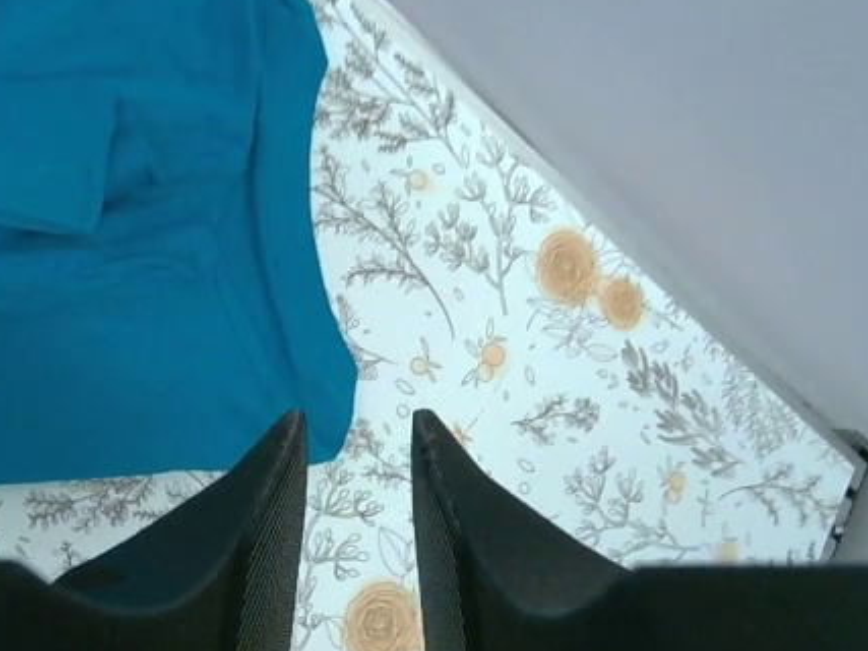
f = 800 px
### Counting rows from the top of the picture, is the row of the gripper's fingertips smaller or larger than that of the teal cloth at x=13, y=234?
Larger.

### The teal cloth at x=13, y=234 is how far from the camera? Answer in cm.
30.5 centimeters.

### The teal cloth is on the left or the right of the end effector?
Left.

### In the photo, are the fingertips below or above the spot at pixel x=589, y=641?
Above.

